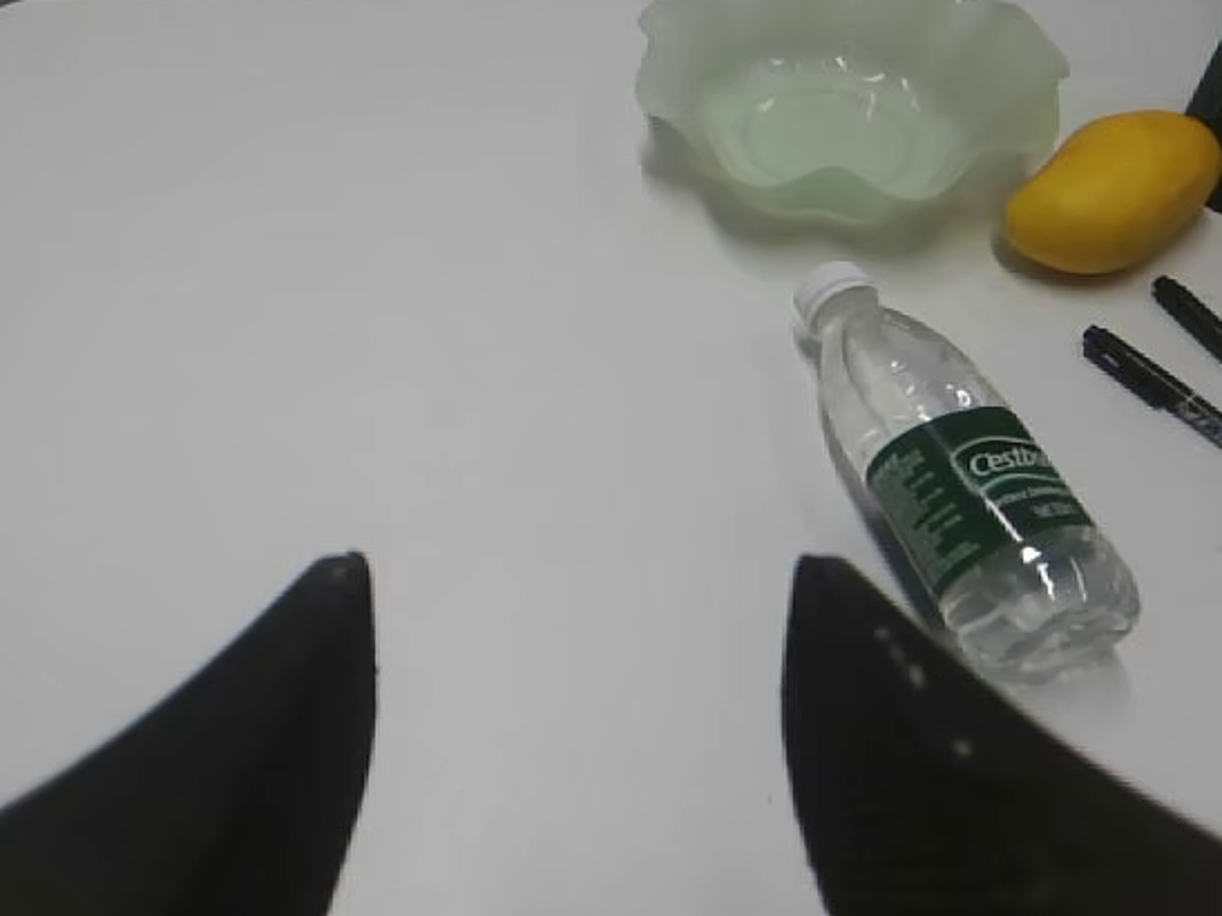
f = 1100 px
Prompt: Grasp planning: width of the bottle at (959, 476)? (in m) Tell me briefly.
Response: The physical width of the bottle at (959, 476) comes out to 0.07 m.

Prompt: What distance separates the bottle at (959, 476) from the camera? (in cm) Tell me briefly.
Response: Looking through the camera, the bottle at (959, 476) is about 37 cm away.

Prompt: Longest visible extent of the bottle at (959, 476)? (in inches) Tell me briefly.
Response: Taking its longest dimension, the bottle at (959, 476) measures about 7 in.

